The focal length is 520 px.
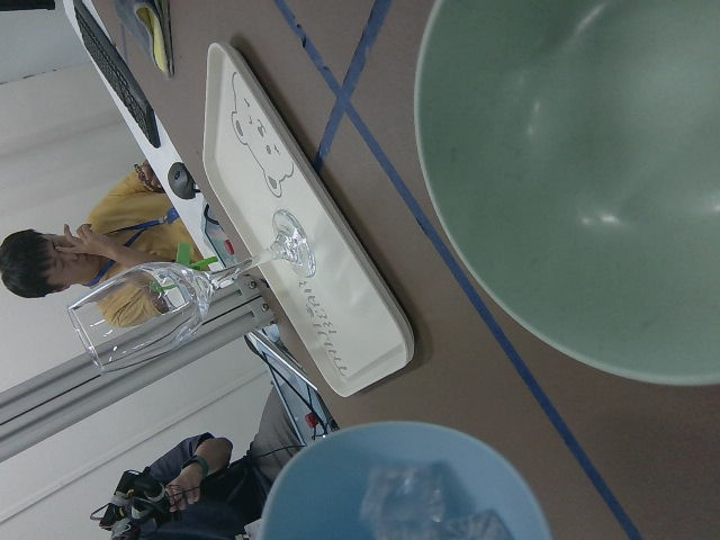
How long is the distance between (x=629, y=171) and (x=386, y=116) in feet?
0.494

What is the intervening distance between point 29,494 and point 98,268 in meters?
1.115

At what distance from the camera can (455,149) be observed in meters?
0.197

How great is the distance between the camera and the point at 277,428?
140.9cm

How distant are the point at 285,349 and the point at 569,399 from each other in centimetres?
78.1

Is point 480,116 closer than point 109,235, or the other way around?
point 480,116

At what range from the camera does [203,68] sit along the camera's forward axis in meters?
0.508

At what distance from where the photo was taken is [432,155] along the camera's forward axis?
0.195 meters

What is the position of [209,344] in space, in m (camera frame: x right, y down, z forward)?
(-0.181, 0.086, 0.627)

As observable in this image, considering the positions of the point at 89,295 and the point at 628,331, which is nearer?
the point at 628,331

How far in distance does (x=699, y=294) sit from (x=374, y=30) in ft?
0.661

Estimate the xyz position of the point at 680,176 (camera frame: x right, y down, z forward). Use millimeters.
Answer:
(104, -32, 170)

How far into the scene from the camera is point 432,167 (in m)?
0.197

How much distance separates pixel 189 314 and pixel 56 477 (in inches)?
87.30

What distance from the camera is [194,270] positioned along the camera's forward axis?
0.449m

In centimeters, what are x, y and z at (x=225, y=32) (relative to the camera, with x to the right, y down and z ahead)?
(-11.1, -19.8, 42.9)

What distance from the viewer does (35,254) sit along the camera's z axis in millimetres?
1559

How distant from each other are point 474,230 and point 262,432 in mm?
1391

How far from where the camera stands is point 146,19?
0.533 meters

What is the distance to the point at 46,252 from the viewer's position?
1578 millimetres

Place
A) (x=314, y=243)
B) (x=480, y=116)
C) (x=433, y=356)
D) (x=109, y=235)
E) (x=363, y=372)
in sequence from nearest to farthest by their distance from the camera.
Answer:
(x=480, y=116) → (x=433, y=356) → (x=314, y=243) → (x=363, y=372) → (x=109, y=235)

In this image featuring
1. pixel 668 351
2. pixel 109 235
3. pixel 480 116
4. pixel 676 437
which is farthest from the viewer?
pixel 109 235

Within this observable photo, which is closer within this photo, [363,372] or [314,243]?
[314,243]
